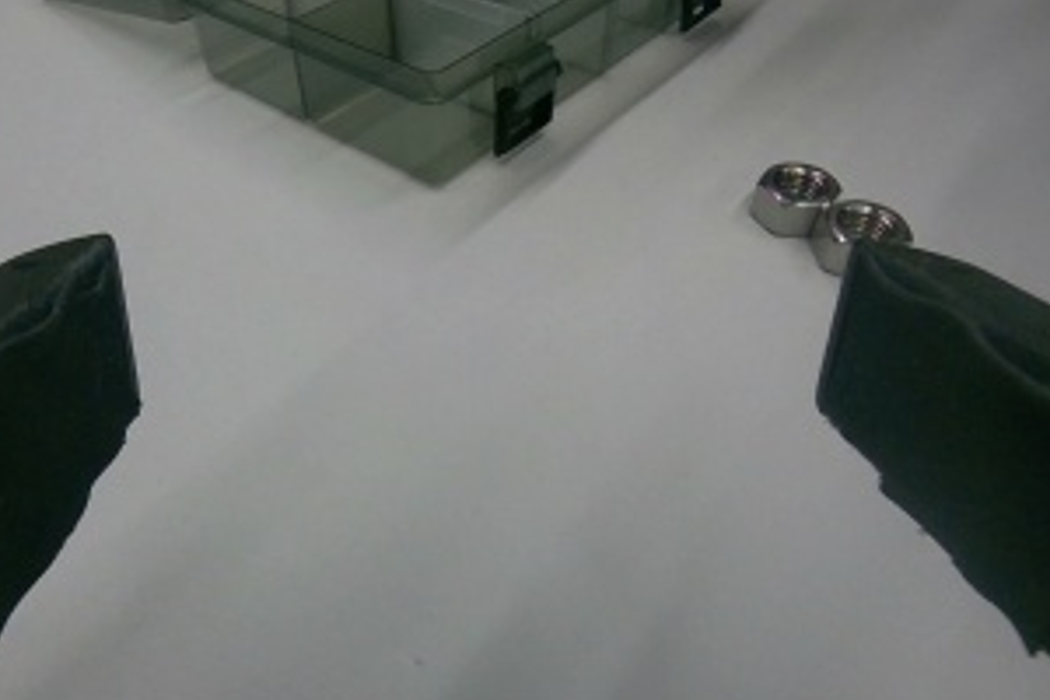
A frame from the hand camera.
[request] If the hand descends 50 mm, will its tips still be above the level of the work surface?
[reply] Yes.
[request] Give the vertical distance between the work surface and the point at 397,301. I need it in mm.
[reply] Its height is 0 mm.
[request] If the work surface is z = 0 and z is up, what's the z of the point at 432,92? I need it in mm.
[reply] It's 37 mm up.
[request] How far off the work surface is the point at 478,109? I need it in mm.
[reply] It's 20 mm up.
